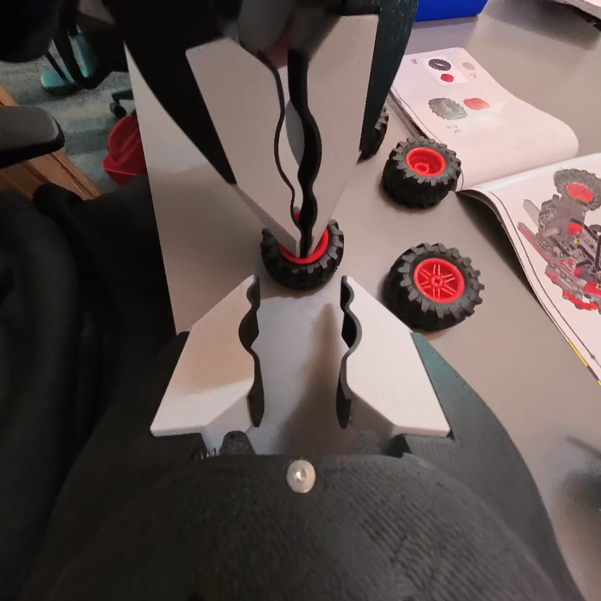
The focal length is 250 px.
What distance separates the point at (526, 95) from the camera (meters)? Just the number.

0.271

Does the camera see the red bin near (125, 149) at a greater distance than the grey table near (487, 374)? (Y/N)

Y

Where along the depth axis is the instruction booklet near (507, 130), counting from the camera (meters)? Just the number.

0.234

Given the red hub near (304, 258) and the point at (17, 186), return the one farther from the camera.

point at (17, 186)

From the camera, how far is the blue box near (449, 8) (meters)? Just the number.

0.317

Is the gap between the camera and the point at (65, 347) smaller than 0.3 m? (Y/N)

Y

